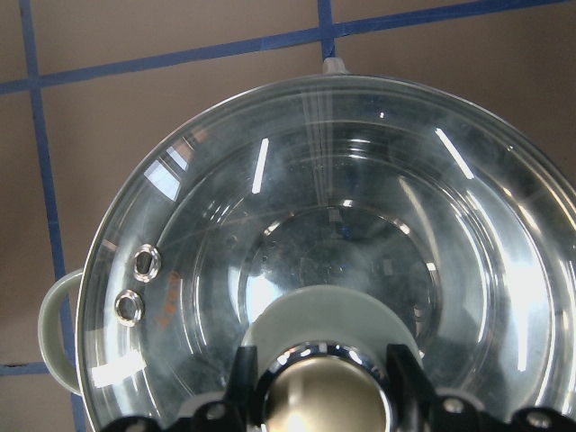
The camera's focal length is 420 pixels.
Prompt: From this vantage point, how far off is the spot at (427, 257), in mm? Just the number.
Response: 263

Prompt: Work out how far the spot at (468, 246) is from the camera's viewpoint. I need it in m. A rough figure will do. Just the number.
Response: 0.24

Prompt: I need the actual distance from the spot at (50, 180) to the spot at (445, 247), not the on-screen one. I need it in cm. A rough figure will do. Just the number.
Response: 31

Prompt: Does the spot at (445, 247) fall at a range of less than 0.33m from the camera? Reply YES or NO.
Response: YES.

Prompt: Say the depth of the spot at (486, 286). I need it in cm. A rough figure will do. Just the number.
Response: 23

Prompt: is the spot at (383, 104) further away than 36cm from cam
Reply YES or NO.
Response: NO.

